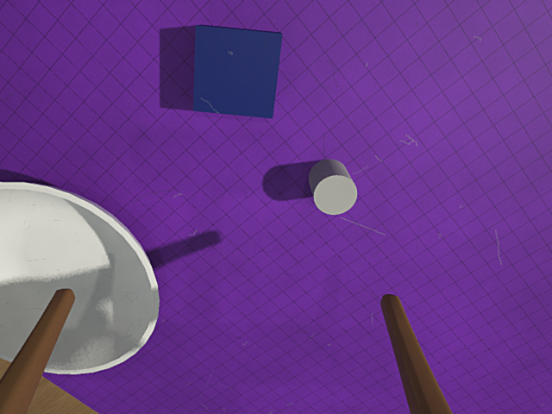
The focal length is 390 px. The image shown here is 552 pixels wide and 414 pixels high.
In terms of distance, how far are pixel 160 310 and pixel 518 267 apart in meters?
0.193

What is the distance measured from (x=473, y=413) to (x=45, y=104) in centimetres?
30.5

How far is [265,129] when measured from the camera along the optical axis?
178 millimetres

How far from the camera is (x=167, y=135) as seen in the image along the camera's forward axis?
177mm

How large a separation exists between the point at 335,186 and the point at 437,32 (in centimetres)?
7.3

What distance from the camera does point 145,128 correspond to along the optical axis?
6.89 inches

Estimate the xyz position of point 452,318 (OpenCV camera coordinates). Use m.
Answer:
(0.098, 0.062, 0.228)

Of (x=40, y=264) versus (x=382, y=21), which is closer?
(x=382, y=21)

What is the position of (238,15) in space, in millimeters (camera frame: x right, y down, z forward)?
(-15, -77, 157)

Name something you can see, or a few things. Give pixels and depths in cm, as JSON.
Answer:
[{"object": "block", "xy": [235, 71], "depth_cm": 15.1}, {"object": "cap", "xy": [332, 187], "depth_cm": 16.8}, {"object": "bowl", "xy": [31, 256], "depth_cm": 19.8}]

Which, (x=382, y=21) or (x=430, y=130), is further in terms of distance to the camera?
(x=430, y=130)

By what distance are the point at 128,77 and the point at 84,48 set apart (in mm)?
21

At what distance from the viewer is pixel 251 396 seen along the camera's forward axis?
25.3 cm

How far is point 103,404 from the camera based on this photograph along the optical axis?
0.254 meters

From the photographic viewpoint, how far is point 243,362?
0.786 ft

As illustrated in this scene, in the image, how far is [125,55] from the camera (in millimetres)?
162

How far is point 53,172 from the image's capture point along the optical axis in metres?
0.183
